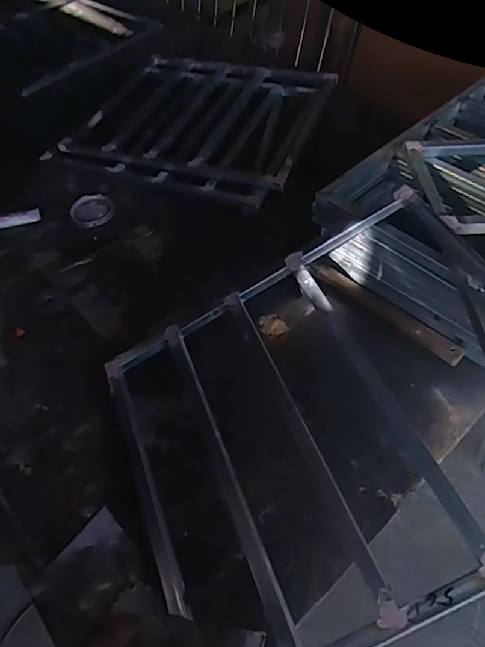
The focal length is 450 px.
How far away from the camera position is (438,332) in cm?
74.3

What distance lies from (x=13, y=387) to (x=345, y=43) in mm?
1473

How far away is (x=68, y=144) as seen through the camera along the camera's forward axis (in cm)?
104.4

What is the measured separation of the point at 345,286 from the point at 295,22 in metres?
1.192

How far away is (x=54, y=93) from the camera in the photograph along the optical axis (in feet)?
4.153

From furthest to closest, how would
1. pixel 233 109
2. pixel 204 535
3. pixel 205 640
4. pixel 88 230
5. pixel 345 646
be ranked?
pixel 233 109, pixel 88 230, pixel 204 535, pixel 345 646, pixel 205 640

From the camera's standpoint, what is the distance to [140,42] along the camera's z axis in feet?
4.517

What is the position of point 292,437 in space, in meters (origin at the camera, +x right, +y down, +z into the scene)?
(0.072, 0.164, 0.654)

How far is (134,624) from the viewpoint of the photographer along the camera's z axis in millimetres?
324

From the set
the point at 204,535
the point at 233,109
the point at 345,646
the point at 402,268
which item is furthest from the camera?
the point at 233,109

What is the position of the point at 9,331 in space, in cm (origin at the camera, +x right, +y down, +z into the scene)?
(-41.4, 1.3, 80.7)

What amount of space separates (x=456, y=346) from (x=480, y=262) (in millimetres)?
169

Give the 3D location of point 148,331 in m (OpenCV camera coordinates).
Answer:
(-0.167, 0.014, 0.806)

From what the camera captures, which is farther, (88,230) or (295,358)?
(88,230)

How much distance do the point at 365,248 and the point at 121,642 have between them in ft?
2.045

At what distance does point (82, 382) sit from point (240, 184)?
1.851 ft

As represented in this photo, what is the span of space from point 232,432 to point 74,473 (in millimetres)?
233

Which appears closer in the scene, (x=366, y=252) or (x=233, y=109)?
(x=366, y=252)

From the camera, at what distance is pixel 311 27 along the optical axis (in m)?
1.510

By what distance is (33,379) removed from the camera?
733mm

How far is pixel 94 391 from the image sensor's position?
2.346 feet

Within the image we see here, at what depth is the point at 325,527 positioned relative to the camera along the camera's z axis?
0.601 m

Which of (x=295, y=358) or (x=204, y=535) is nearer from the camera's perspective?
(x=204, y=535)
